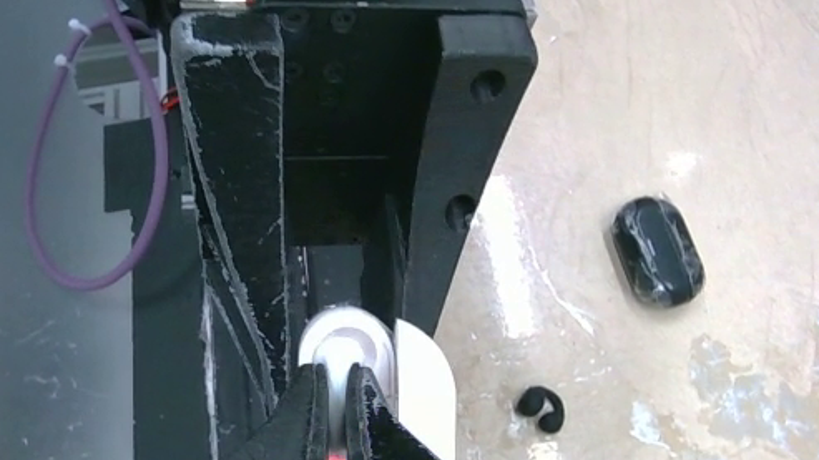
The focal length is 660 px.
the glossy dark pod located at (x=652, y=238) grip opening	3.9 cm
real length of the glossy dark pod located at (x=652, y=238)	6.4 cm
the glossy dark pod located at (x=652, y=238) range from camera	36.7 cm
